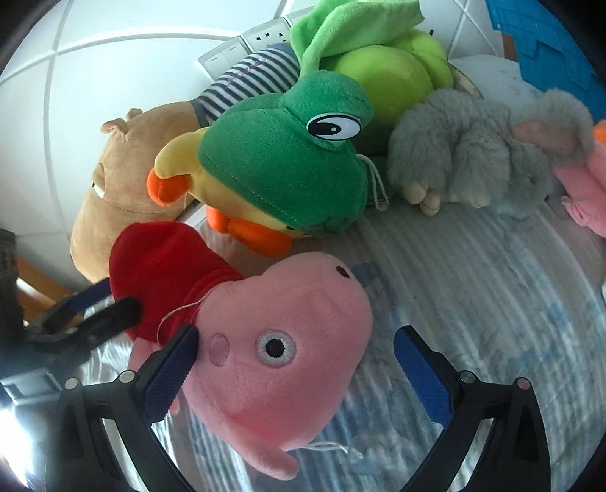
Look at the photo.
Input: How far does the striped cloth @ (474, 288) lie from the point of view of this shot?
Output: 115 mm
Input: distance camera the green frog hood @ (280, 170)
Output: 103 mm
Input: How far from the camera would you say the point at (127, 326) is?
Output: 108 mm
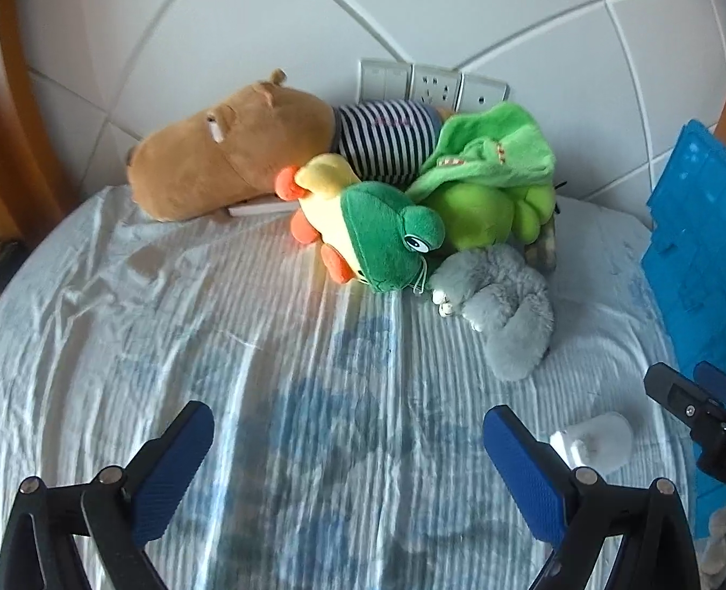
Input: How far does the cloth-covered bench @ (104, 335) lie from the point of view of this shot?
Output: 291 mm
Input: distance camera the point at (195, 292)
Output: 338 mm
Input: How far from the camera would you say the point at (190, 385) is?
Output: 273 mm
